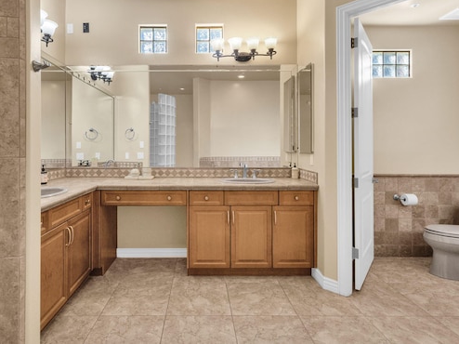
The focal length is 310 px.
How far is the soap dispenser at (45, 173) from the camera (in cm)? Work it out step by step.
Endpoints: (44, 164), (43, 184)
True size: about 17.9 cm
Size in pixels = sqrt((44 - 43)^2 + (184 - 164)^2) = 20 px
Distance = focal length * true size / size in pixels = 310 * 17.9 / 20 = 277.4 cm
